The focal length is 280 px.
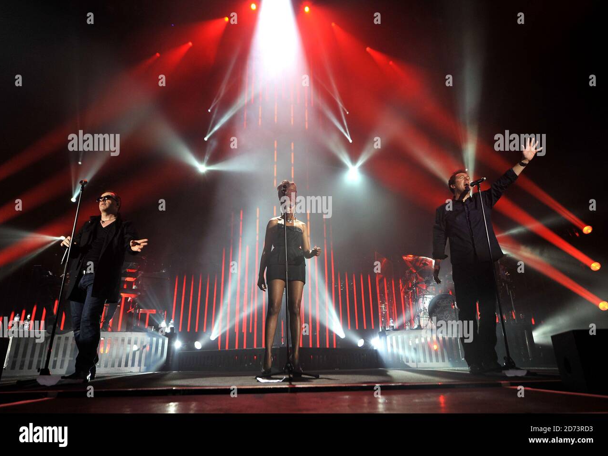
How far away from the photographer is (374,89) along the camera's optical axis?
7.39 m

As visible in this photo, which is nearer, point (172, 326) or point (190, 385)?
point (190, 385)

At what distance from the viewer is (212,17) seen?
7.18 metres

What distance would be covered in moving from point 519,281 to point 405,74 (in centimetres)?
536

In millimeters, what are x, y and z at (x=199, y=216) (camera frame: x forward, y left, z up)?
(8486, 3162, 328)

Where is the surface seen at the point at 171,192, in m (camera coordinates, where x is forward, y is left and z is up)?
(7.91, 3.72, 1.00)

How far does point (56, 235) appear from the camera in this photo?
623 centimetres

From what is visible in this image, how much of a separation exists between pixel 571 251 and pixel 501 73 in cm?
370

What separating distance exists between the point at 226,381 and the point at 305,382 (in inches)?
26.8

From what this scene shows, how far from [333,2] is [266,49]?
8.53ft

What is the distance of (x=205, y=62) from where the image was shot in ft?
24.7

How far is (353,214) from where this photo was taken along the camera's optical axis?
859 cm

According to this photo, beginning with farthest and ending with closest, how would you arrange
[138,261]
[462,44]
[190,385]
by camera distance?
1. [138,261]
2. [462,44]
3. [190,385]

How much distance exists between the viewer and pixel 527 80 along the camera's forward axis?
193 inches

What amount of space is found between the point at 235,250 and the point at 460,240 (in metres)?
7.30

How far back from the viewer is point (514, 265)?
6.07m

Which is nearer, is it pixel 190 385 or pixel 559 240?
pixel 190 385

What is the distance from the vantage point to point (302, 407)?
3.69 ft

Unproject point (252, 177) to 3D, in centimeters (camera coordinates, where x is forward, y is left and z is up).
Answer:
(920, 168, 166)

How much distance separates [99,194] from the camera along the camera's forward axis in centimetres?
646

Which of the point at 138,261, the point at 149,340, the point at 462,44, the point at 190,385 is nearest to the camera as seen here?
the point at 190,385

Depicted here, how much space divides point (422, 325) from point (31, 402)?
6.75 m
